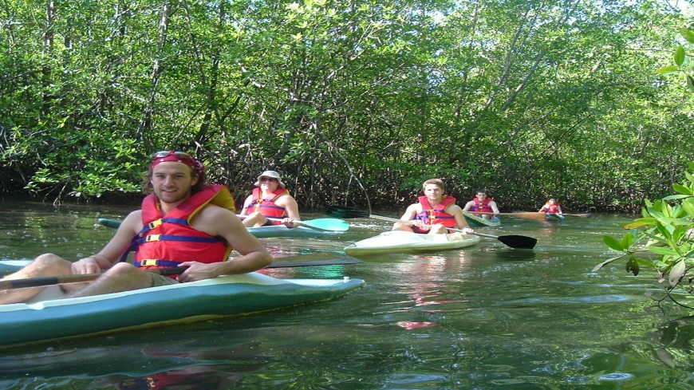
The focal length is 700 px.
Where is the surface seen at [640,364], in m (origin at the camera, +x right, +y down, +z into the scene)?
(1.11, 0.64, 2.66)

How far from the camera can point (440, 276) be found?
5371 mm

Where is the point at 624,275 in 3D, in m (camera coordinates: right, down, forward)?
(2.14, 0.62, 5.43)

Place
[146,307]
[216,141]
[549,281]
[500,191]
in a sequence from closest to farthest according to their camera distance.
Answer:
1. [146,307]
2. [549,281]
3. [216,141]
4. [500,191]

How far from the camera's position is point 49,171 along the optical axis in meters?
9.98

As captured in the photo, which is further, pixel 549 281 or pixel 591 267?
pixel 591 267

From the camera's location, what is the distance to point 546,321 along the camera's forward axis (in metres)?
3.55

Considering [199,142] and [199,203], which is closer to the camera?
[199,203]

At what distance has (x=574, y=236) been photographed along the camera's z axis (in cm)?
1019

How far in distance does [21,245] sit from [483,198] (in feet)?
26.5

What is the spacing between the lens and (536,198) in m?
19.2

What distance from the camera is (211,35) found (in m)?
11.9

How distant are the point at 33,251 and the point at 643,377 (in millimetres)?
5114

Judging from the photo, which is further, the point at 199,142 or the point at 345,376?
the point at 199,142

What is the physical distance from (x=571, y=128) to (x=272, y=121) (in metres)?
8.01

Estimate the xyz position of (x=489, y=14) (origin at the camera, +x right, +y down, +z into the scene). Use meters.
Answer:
(3.19, -4.04, 15.79)

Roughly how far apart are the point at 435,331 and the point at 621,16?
14.1 m

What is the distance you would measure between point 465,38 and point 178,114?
6.68m

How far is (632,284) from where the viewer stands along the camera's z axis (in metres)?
4.94

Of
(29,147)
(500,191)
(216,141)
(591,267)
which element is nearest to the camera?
(591,267)

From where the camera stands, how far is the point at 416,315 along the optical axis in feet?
12.0

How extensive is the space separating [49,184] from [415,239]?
856 centimetres

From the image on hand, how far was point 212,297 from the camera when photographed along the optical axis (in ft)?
11.1
